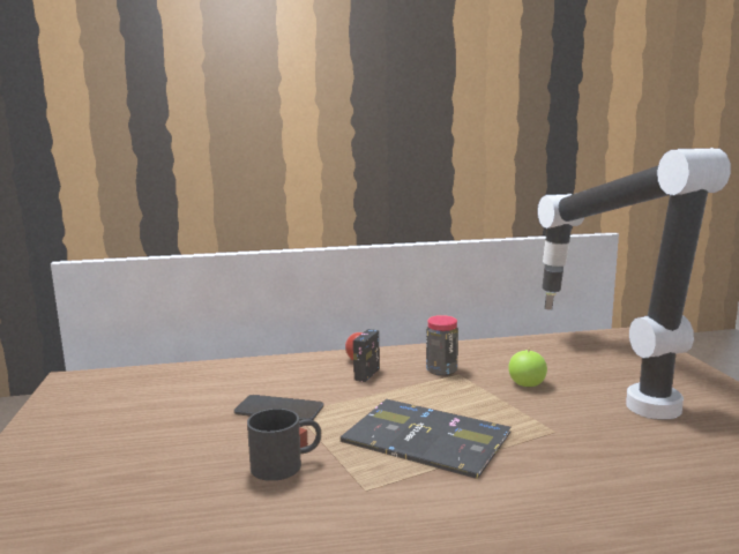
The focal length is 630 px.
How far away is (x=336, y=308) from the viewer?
163.2cm

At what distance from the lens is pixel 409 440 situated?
3.479ft

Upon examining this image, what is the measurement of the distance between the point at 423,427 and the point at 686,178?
0.592 meters

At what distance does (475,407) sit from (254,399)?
1.389 ft

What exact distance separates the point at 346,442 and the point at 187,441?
0.907 feet

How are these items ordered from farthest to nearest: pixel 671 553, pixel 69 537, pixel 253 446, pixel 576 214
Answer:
1. pixel 576 214
2. pixel 253 446
3. pixel 69 537
4. pixel 671 553

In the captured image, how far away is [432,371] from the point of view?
4.422 ft

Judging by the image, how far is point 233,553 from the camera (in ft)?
2.651

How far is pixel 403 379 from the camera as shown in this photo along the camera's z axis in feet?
4.378

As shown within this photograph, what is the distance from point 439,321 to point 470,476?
1.396 feet

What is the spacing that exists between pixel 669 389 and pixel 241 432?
0.771m

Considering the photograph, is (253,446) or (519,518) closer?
(519,518)

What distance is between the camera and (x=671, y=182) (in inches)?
40.59

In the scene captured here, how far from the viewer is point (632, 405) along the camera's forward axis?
1163mm

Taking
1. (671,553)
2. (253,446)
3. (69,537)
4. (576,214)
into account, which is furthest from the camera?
(576,214)

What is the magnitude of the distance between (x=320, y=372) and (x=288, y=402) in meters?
0.175

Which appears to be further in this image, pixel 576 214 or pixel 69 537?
pixel 576 214

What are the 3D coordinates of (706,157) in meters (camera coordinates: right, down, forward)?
(0.534, -0.190, 1.005)

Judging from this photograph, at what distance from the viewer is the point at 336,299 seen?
5.336 ft

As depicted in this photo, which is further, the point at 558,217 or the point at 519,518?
the point at 558,217

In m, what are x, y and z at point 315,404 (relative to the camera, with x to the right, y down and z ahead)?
(-0.102, 0.242, 1.202)

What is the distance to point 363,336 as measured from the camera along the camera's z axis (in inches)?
52.35

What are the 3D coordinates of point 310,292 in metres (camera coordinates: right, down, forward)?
(-0.151, 0.040, 1.610)
